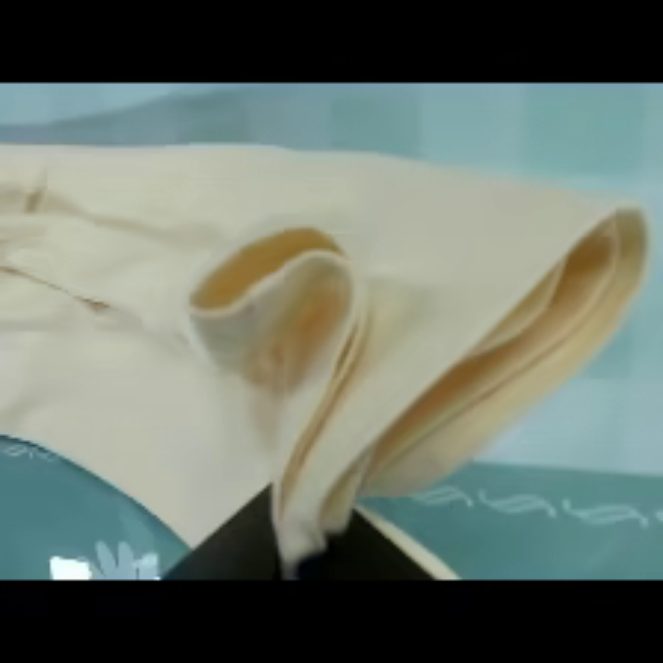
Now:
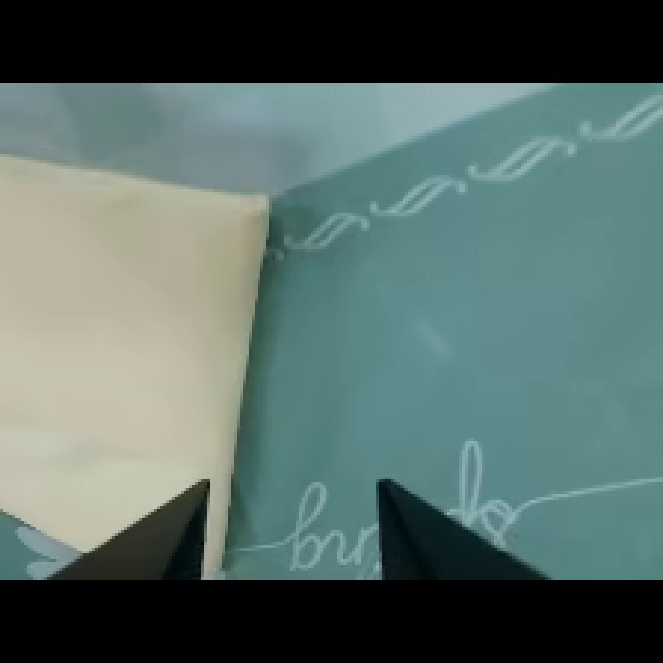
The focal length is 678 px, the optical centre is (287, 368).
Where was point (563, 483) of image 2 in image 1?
out of view
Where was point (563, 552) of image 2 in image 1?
out of view
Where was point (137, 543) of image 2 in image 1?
on the gripper
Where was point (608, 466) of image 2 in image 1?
out of view
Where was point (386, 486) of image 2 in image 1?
on the gripper
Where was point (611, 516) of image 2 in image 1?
out of view
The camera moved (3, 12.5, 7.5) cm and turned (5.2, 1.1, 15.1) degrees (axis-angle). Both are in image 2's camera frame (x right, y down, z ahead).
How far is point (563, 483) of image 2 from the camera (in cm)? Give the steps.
Same point in image 1: out of view, so can't triangulate
Estimated depth ≈ 24.6 cm
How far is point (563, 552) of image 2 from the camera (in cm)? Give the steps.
Same point in image 1: out of view, so can't triangulate
Estimated depth ≈ 25.2 cm
